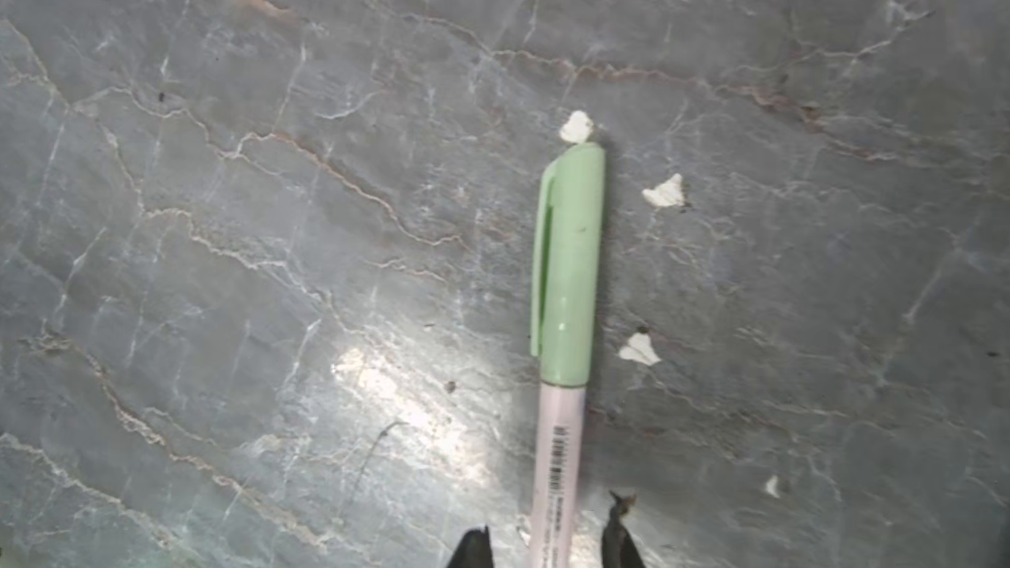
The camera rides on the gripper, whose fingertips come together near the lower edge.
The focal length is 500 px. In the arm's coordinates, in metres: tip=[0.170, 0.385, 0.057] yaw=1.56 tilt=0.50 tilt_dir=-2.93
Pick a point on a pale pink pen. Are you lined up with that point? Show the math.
Pale pink pen: at (555, 462)
Where the gripper would land: (551, 488)
Offset right in the image ~ 0.001 m
Offset up in the image ~ 0.006 m
Image right, in the arm's axes = (cos(yaw), sin(yaw)) = (cos(1.56), sin(1.56)) = (0.011, 1.000)
Image up, in the arm's axes = (-sin(yaw), cos(yaw)) = (-1.000, 0.011)
Move = offset right * image right + offset up * image up = 0.001 * (0.011, 1.000) + 0.006 * (-1.000, 0.011) = (-0.006, 0.001) m
New position = tip + move = (0.170, 0.385) + (-0.006, 0.001) = (0.164, 0.386) m
Distance to move = sqrt((-0.006)**2 + 0.001**2) = 0.006 m
Lined up (within 0.02 m)? 0.006 < 0.02, so yes
